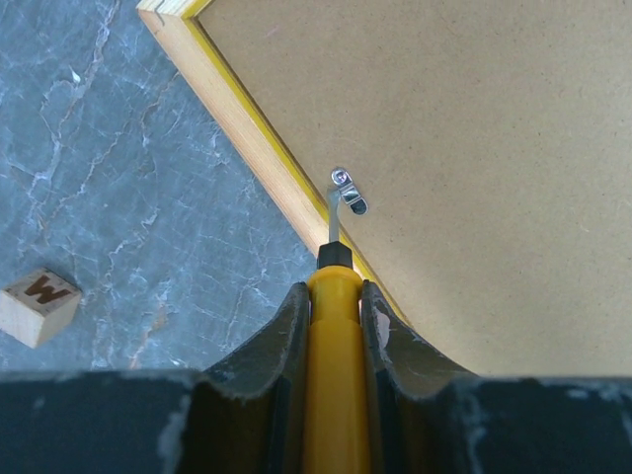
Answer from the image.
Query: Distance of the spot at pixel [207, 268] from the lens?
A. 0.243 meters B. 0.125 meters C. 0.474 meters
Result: A.
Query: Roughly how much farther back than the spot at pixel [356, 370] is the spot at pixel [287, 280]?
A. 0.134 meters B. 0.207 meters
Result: A.
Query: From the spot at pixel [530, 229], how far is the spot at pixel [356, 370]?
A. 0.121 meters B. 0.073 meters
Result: A.
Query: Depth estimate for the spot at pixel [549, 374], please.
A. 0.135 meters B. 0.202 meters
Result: B.
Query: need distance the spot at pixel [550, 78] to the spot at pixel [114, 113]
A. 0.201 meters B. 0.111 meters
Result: A.
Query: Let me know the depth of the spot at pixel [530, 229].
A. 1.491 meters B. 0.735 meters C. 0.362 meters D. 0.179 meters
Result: D.
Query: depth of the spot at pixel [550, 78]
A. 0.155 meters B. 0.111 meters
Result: A.
